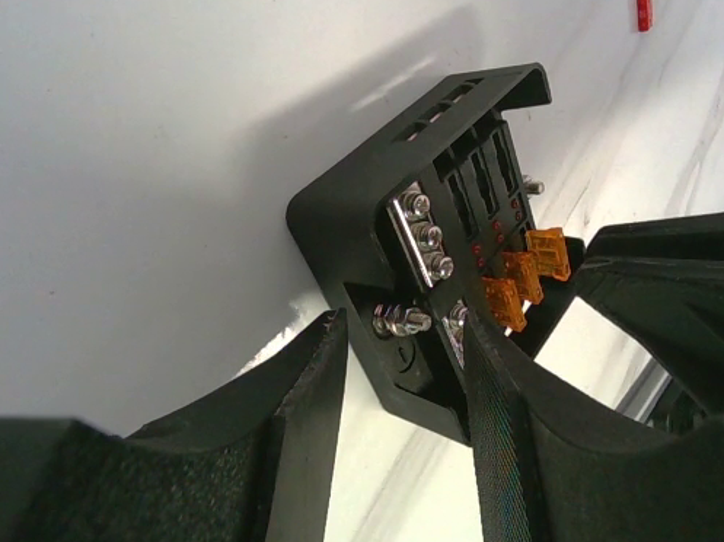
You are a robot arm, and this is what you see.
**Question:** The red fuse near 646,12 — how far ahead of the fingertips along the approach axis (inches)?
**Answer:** 8

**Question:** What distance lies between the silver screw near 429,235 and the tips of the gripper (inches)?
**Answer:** 1

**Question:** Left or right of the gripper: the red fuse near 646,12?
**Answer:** right

